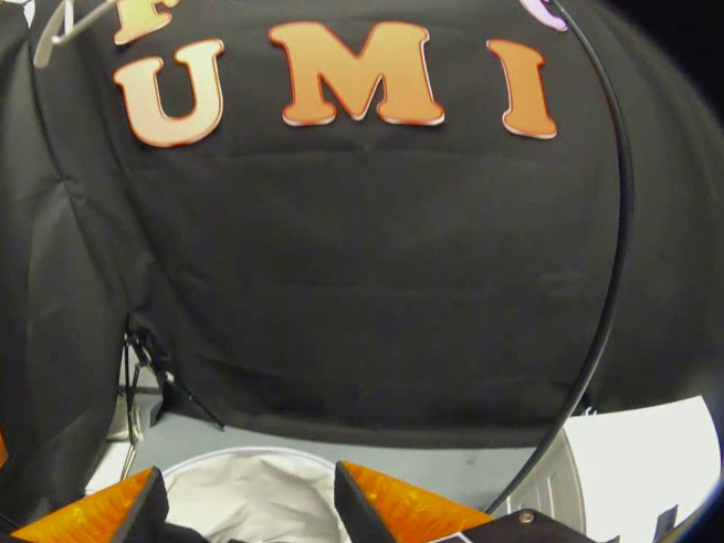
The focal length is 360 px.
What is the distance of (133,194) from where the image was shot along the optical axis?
881 millimetres

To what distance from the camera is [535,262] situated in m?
0.882

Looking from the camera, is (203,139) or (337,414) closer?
(203,139)

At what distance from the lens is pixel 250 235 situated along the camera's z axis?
3.014 feet

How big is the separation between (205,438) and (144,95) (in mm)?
1297

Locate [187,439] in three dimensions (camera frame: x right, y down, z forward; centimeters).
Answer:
(-57.1, 67.1, 99.2)

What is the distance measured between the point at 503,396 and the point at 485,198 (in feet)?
2.208

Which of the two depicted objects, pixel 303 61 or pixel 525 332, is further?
pixel 525 332

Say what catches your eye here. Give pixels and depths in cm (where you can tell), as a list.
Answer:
- hamper (247,499): 57.9 cm
- white panel (644,456)

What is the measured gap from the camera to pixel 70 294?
0.809 m

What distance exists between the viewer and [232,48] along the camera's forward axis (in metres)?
0.723

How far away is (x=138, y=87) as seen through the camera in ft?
2.464

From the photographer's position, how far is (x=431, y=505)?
0.325 feet

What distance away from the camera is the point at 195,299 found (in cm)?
99.3

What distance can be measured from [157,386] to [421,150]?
123.3cm

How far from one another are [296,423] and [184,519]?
2.015ft

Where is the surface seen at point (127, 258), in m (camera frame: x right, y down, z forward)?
(-0.733, -0.065, 0.947)
